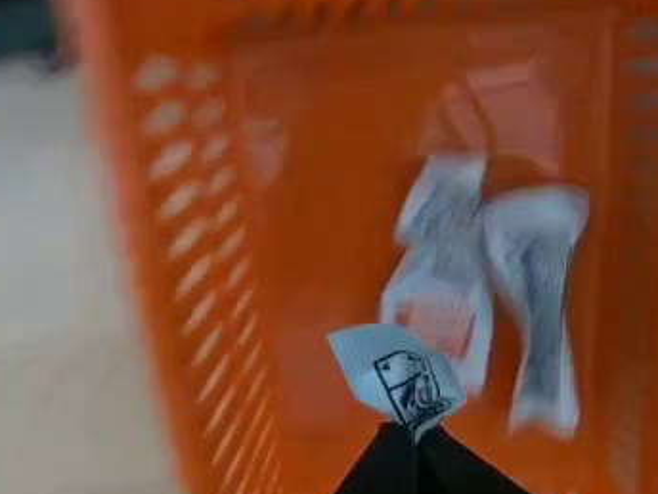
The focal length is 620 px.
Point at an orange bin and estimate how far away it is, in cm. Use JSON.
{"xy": [647, 92], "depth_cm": 13.1}
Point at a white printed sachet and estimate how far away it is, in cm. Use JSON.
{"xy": [532, 217], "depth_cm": 14.6}
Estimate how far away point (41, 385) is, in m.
0.16
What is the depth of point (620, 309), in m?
0.15
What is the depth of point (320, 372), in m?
0.16
